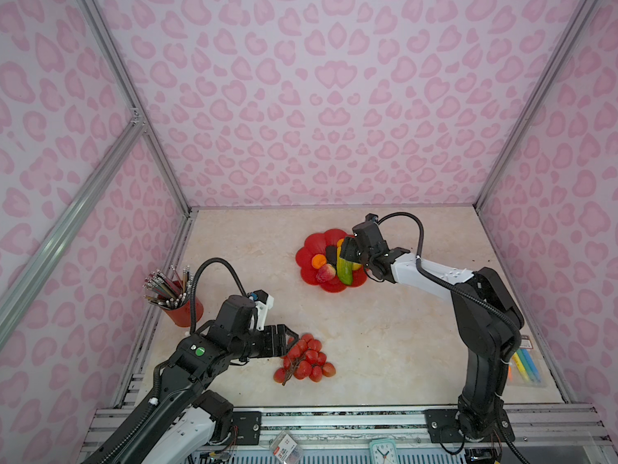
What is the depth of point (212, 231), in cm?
117.8
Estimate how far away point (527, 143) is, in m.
1.000
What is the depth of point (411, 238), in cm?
113.8
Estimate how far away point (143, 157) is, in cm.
99.1
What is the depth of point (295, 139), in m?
1.047
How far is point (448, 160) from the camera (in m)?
1.114
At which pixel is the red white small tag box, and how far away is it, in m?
(285, 442), 0.707 m
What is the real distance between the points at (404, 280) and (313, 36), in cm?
67.5
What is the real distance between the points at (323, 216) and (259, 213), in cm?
25.6
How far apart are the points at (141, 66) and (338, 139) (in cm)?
61.7
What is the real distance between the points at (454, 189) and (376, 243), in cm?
63.9
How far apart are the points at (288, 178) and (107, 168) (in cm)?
57.4
